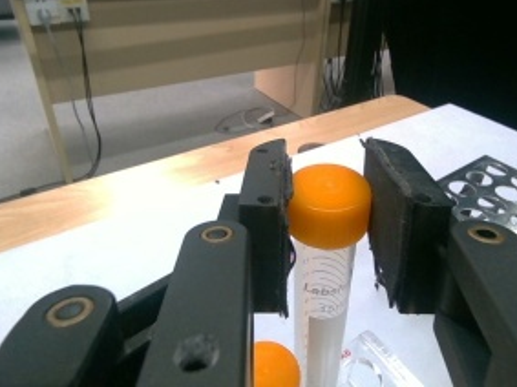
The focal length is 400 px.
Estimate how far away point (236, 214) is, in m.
0.082
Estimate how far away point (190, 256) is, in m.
0.065
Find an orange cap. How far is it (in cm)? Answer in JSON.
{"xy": [329, 209], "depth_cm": 9.2}
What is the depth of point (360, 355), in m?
0.174
